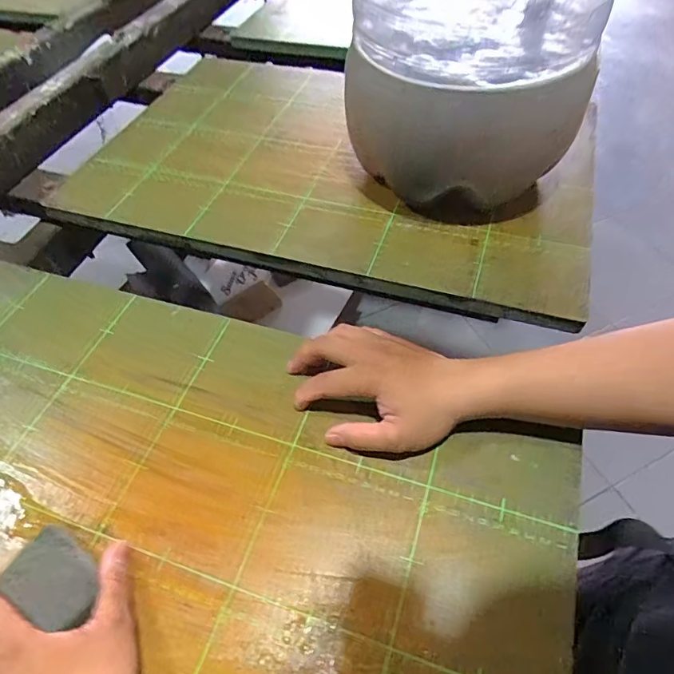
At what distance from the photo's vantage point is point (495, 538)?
1.047 ft

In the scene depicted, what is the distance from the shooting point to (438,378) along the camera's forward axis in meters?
0.341

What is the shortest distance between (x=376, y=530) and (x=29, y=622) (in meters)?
0.207

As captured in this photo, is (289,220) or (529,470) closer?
(529,470)

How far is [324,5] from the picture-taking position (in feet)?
3.319

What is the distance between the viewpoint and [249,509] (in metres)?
0.338

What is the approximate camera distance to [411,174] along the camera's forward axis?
50.0 centimetres

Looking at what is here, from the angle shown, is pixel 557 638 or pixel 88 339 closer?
pixel 557 638

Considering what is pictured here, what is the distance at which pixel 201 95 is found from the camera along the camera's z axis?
0.732m

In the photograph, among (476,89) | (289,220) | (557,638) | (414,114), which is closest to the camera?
(557,638)

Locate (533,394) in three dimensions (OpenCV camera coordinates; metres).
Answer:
(0.133, 0.039, 0.333)

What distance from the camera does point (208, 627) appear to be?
29.5 centimetres

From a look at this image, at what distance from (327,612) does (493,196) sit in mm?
408

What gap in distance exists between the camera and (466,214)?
1.712ft

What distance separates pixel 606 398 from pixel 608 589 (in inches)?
4.82

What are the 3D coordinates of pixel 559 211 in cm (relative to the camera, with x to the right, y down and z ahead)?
(23.2, -13.1, 50.9)

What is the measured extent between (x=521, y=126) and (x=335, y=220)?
201mm

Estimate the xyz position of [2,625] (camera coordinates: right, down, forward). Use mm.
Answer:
(-181, 157, 266)

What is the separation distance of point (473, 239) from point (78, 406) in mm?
395

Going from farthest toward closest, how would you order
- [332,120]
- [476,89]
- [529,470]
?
[332,120], [476,89], [529,470]

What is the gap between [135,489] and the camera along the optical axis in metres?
0.349

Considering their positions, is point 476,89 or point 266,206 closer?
point 476,89

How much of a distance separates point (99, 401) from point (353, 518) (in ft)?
0.735
